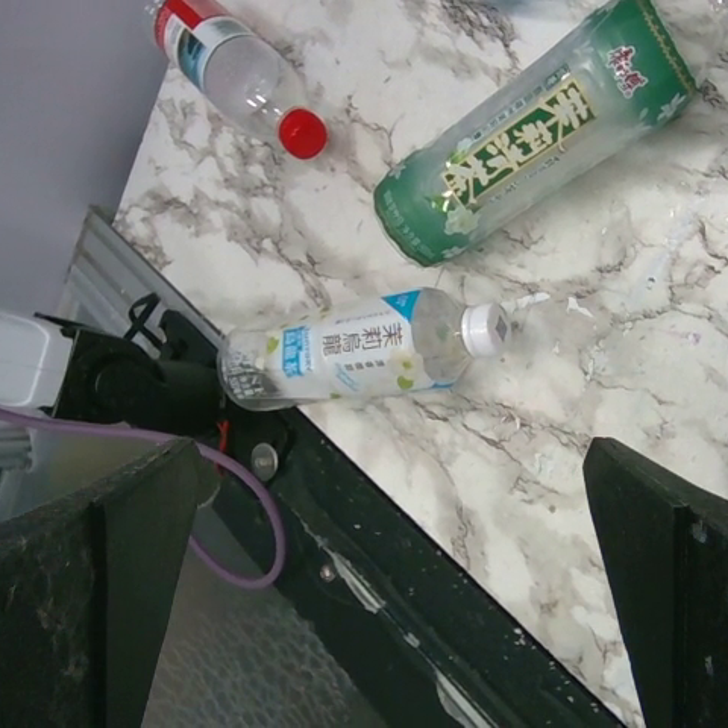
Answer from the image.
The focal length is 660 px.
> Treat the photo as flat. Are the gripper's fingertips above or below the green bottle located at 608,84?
below
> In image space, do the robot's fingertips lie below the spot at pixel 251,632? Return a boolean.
false
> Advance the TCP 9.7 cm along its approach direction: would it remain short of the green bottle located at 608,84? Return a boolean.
true
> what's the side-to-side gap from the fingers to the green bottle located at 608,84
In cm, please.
right by 9.8
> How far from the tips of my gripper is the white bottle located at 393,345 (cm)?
22.8
